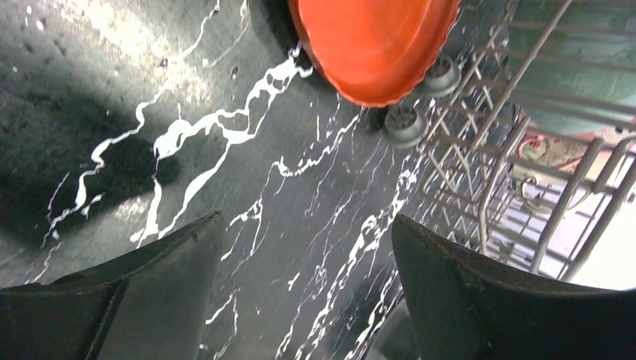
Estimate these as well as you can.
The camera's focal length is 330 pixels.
Question: What distance separates the surface at (x=100, y=187) from the surface at (x=110, y=142)?
1) 7.4 cm
2) 3.8 cm
3) 2.0 cm
Answer: 3)

Question: Figure out whether the surface at (x=110, y=142) or the surface at (x=557, y=87) is nearer the camera.
1) the surface at (x=557, y=87)
2) the surface at (x=110, y=142)
Answer: 2)

Question: From where the camera stands, is the surface at (x=115, y=22) or the surface at (x=97, y=236) closer?
1) the surface at (x=115, y=22)
2) the surface at (x=97, y=236)
Answer: 1)

Question: How much distance separates the camera from the surface at (x=181, y=172)?
1) 30.9 cm
2) 15.9 cm
Answer: 2)

Question: Please compute the straight-line distance between the surface at (x=80, y=157) and the surface at (x=97, y=236).
1) 7.2 cm
2) 1.9 cm
3) 3.7 cm
Answer: 3)

